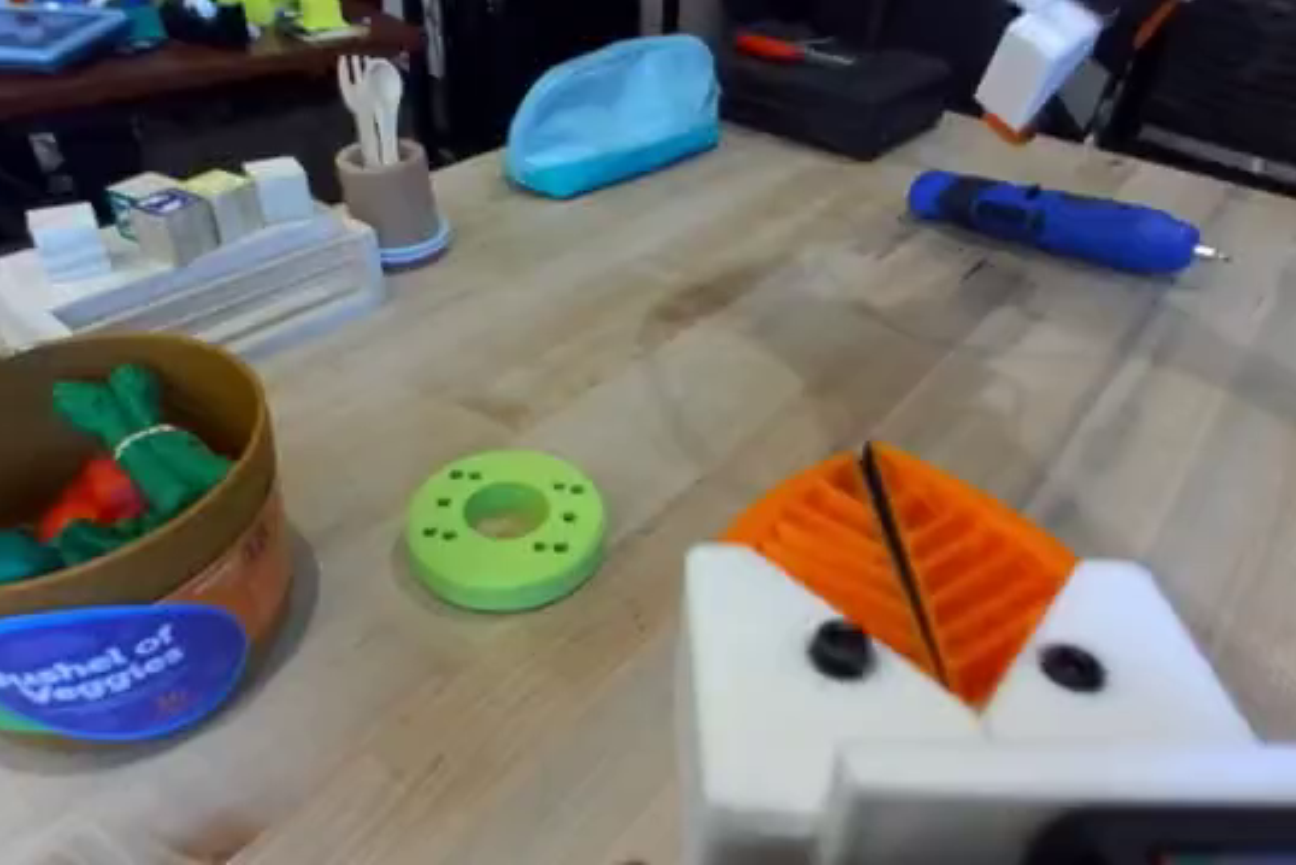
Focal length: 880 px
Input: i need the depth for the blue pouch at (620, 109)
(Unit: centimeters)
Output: Approximately 72.4 cm
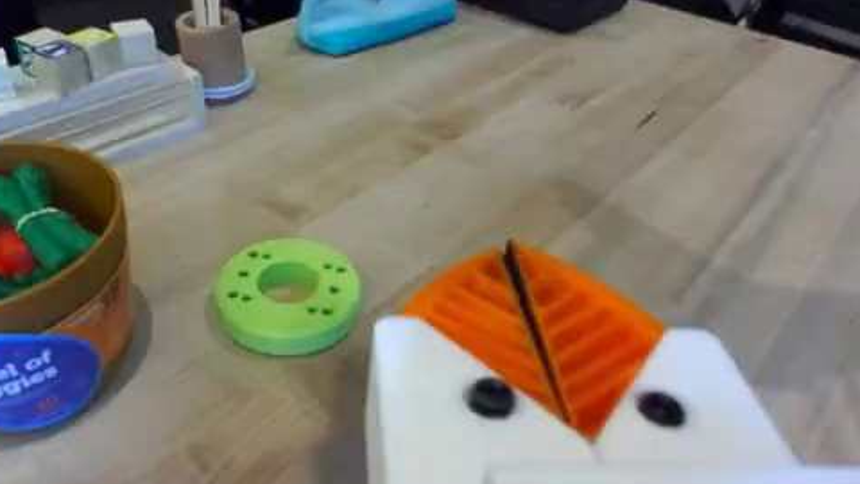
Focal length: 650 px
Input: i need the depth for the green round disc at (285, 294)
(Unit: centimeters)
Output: Approximately 40.7 cm
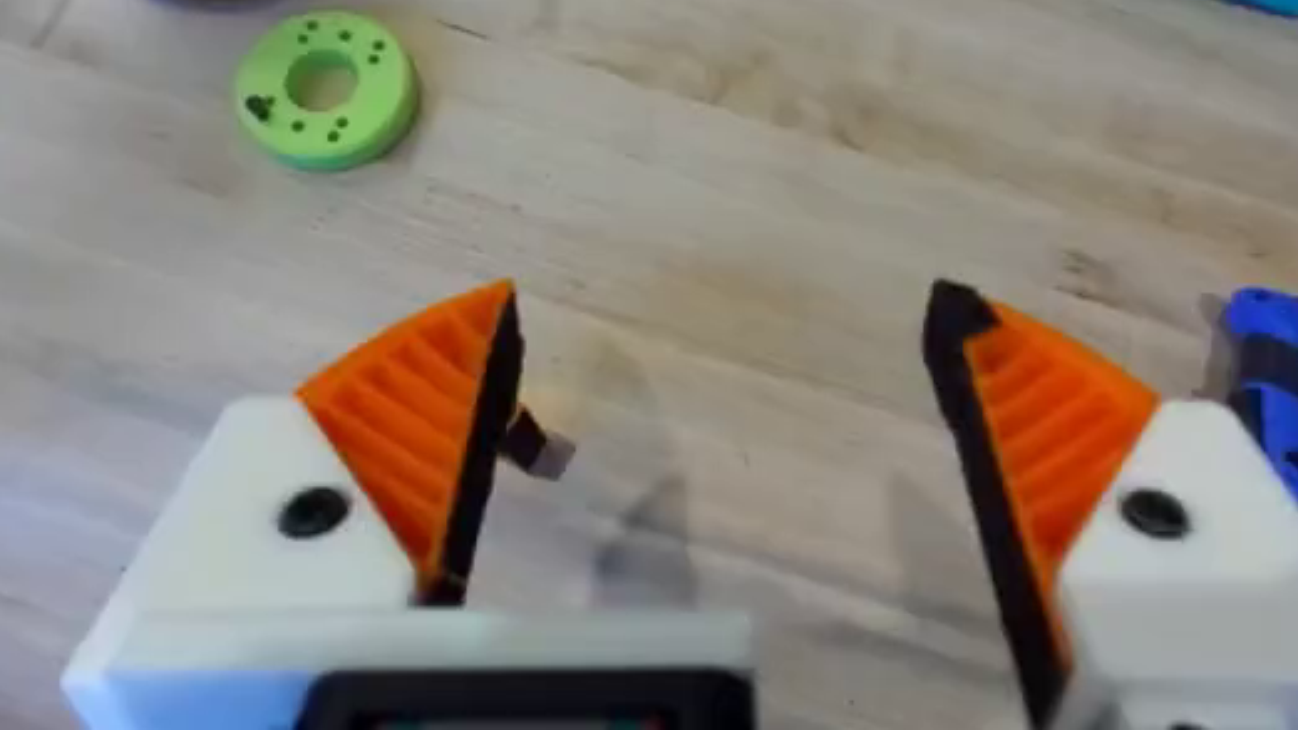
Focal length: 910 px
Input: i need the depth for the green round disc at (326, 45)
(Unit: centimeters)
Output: Approximately 48.3 cm
